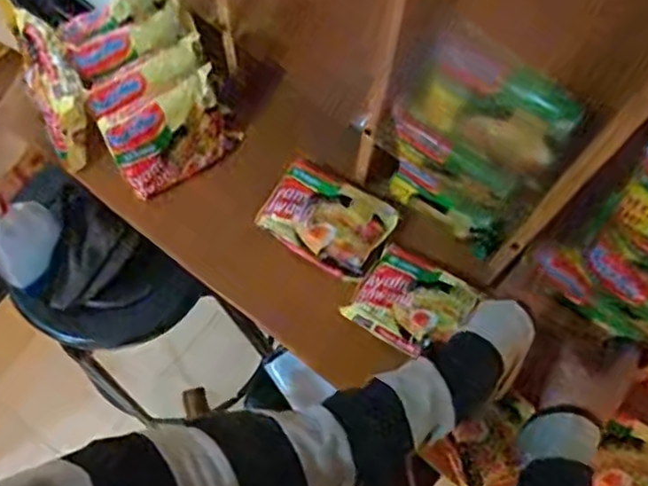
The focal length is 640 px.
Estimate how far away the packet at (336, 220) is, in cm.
66.5
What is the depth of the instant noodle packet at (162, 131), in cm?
65.7
